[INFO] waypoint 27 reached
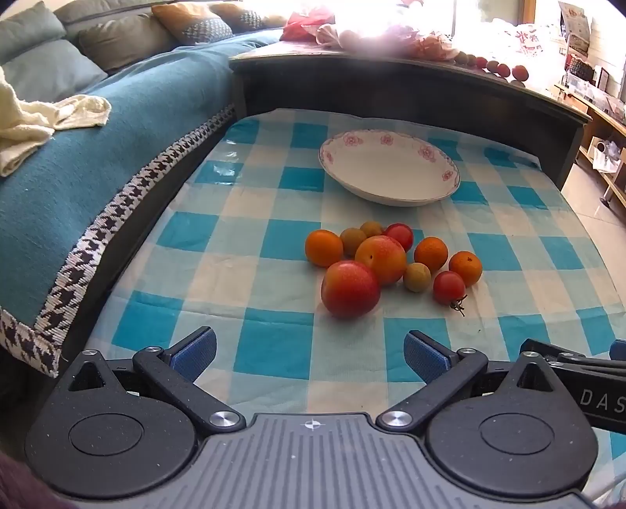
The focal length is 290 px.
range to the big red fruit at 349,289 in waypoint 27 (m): 0.211
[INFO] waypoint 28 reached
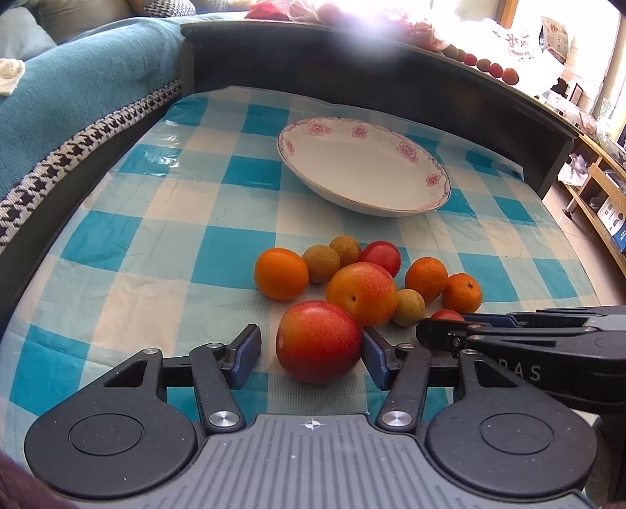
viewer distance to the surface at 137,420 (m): 0.052
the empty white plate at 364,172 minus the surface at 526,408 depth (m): 0.252
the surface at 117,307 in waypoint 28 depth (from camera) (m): 0.159
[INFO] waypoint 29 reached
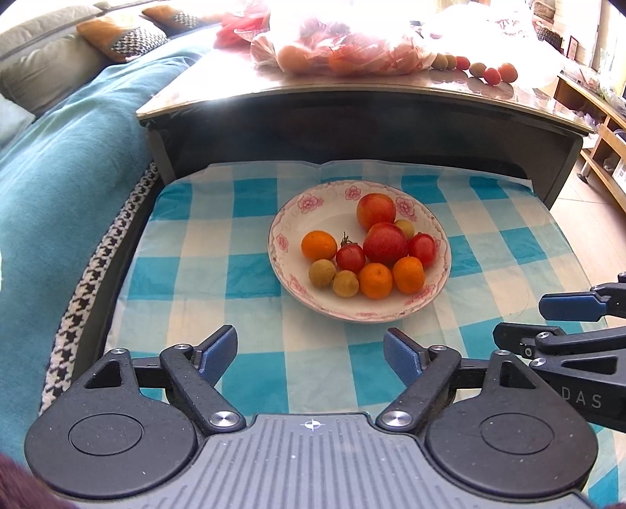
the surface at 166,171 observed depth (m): 0.339
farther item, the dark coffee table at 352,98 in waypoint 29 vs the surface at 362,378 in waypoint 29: dark coffee table at 352,98 in waypoint 29
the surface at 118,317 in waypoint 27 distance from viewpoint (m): 0.218
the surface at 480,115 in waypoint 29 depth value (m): 0.295
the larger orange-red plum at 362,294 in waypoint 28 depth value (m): 0.162
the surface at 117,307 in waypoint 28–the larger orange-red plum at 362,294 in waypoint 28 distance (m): 0.156
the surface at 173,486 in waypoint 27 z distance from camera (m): 0.037
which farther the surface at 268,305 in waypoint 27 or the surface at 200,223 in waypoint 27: surface at 200,223 in waypoint 27
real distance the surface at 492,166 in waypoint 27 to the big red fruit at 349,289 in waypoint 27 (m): 0.383
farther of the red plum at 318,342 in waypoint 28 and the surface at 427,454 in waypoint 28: red plum at 318,342 in waypoint 28
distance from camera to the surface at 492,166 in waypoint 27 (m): 0.404
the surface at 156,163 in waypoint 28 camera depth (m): 0.260
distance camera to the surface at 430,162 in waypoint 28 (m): 0.309
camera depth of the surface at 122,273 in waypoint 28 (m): 0.176
